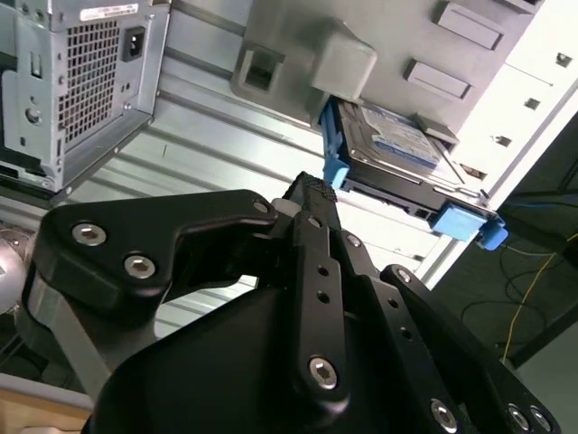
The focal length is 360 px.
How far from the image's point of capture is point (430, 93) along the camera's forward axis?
1.052 feet

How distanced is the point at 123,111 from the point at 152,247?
0.897ft

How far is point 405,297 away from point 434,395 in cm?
4.4

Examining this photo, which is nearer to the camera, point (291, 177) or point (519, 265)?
point (291, 177)

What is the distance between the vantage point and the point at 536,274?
1480 mm

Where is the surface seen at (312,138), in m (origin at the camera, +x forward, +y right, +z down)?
(0.360, 0.025, -0.076)

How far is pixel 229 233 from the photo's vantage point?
0.104 metres

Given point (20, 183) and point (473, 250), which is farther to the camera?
point (473, 250)

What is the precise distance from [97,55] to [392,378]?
255mm

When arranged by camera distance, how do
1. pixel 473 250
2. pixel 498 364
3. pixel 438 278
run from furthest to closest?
pixel 473 250
pixel 438 278
pixel 498 364

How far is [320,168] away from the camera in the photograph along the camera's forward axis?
377 mm

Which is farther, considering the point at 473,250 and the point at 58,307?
the point at 473,250

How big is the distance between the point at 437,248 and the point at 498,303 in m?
1.427

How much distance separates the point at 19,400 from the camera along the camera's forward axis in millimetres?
886

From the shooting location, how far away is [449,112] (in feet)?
1.082

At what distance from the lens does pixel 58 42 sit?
165 millimetres

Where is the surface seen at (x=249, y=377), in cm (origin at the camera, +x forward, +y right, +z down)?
(6.7, -0.7, 3.1)

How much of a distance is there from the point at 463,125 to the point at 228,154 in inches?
9.25

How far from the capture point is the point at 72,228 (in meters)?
0.073

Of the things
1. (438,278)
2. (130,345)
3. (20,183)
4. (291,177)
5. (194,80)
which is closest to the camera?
(130,345)

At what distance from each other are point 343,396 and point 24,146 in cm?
20.8

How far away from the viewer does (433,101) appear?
0.325m

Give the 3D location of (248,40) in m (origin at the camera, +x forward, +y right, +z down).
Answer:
(0.308, -0.034, -0.151)
